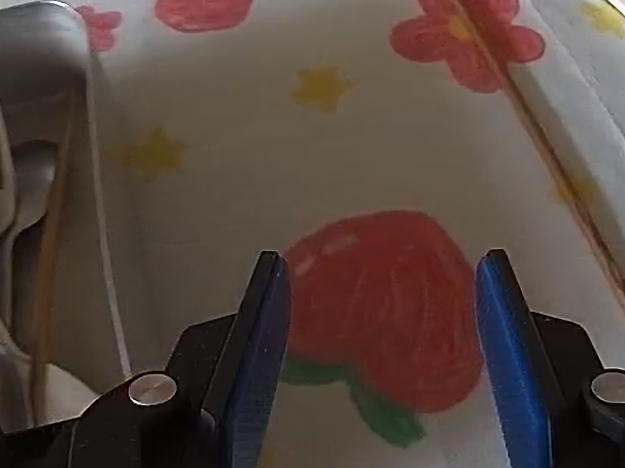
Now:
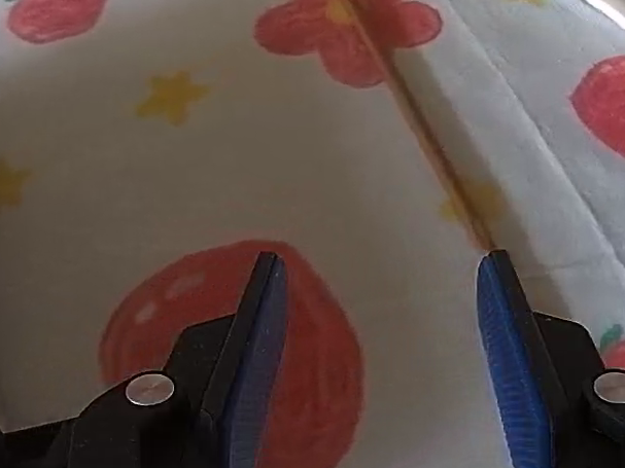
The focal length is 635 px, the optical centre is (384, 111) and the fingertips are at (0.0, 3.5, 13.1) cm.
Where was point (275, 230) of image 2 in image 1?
[415, 204]
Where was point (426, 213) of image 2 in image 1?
[539, 196]
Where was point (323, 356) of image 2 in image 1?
[457, 306]
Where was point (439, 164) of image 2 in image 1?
[548, 157]
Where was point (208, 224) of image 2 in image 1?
[356, 196]
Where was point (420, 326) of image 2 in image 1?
[536, 285]
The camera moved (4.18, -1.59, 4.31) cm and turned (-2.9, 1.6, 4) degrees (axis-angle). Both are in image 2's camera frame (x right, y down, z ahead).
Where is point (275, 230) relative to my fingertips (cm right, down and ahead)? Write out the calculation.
Match in image 1: (415, 204)
Lens distortion: small
Corrected for the turn = (415, 204) rotated by (2.9, -1.6, -4) degrees = (402, 170)
Parallax in x = 402 - 275 = 127 px
Pixels from centre = 402 - 384 = 18 px
Depth = (focal length * move right - pixels from centre * move ahead) / parallax = (635 * 4.18 - 18 * 4.31) / 127 = (2654.3 - 77.58) / 127 = 2576.72 / 127 = 20.3 cm
Right of the camera ≈ -3.6 cm
Down from the camera ≈ 3.9 cm
From the fingertips = (right, down, depth) - fingertips = (-3.6, 3.9, 20.3) - (0.0, 3.5, 13.1) = (-3.6, 0.4, 7.2) cm
If I closed now, would that point be between the fingertips? no
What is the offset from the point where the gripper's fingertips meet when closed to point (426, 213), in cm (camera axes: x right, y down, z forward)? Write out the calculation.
Match in image 1: (539, 196)
Lens distortion: small
Corrected for the turn = (539, 196) rotated by (2.9, -1.6, -4) degrees = (524, 153)
Parallax in x = 524 - 426 = 98 px
Pixels from centre = 524 - 384 = 140 px
Depth = (focal length * move right - pixels from centre * move ahead) / parallax = (635 * 4.18 - 140 * 4.31) / 98 = (2654.3 - 603.4) / 98 = 2050.9 / 98 = 20.9 cm
Right of the camera = (x - centre x) * depth / focal length = (426 - 384) * 20.9 / 635 = 1.4 cm
Down from the camera = (y - centre y) * depth / focal length = (213 - 111) * 20.9 / 635 = 3.4 cm
From the fingertips = (right, down, depth) - fingertips = (1.4, 3.4, 20.9) - (0.0, 3.5, 13.1) = (1.4, -0.1, 7.8) cm
If I closed now, would that point be between the fingertips? no
